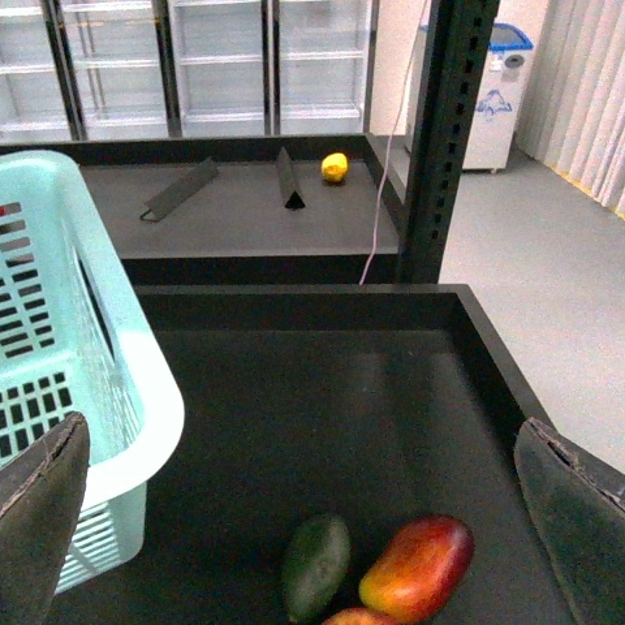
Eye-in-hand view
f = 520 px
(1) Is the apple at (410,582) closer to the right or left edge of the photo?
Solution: Right.
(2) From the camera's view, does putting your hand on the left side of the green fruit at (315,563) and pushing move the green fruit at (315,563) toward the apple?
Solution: Yes.
